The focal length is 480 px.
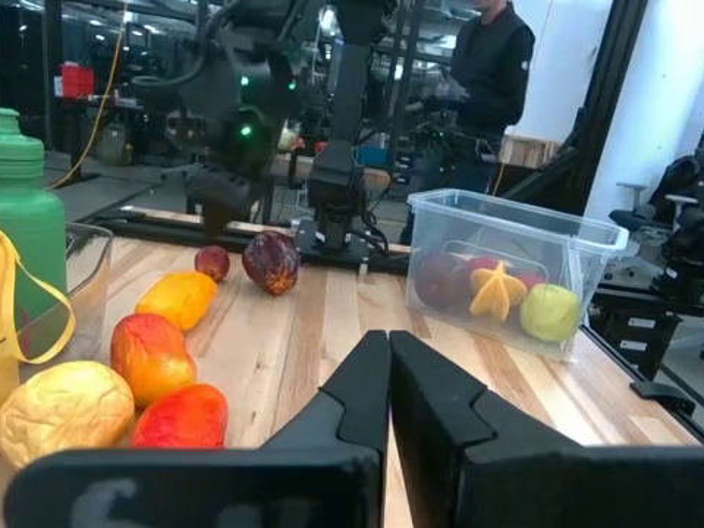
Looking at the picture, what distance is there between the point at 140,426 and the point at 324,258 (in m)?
0.486

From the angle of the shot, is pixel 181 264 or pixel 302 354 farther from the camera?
pixel 181 264

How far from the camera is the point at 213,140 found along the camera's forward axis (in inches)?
18.56

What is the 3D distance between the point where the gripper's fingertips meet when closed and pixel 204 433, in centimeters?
21.8

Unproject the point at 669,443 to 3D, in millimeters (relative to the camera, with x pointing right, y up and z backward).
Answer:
(294, -167, -436)

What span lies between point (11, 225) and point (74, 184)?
14.306ft

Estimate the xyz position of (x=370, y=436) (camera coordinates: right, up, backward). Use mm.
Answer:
(2, -22, -61)

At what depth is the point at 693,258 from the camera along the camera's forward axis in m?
0.767

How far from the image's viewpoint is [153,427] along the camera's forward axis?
28.3 cm

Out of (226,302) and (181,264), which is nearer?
(226,302)

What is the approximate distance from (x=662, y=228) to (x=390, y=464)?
3934 millimetres

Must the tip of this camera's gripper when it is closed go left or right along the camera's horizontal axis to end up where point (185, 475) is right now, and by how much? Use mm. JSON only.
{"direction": "left", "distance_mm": 22}

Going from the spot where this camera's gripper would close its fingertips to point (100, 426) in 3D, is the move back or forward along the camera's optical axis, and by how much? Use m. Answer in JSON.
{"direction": "forward", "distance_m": 0.172}

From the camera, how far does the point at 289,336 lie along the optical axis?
0.521 metres

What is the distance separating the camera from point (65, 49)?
165.52 inches

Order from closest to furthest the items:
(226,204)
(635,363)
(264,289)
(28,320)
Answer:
(28,320)
(226,204)
(264,289)
(635,363)

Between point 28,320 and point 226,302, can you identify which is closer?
point 28,320

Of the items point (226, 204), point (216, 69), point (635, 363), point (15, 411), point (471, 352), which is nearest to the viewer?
point (15, 411)

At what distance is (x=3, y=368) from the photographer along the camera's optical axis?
0.293m

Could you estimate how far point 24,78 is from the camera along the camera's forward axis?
4.223m

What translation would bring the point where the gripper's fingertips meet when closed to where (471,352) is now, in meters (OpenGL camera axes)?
(0.129, -0.083, -0.441)

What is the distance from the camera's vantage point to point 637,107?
11.380ft

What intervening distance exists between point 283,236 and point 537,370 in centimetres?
35.7

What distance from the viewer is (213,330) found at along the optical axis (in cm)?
50.5

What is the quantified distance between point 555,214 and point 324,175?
1.092 feet

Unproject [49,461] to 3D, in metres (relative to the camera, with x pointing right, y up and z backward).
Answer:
(-0.022, -0.015, -0.034)

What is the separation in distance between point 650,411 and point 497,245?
23.2cm
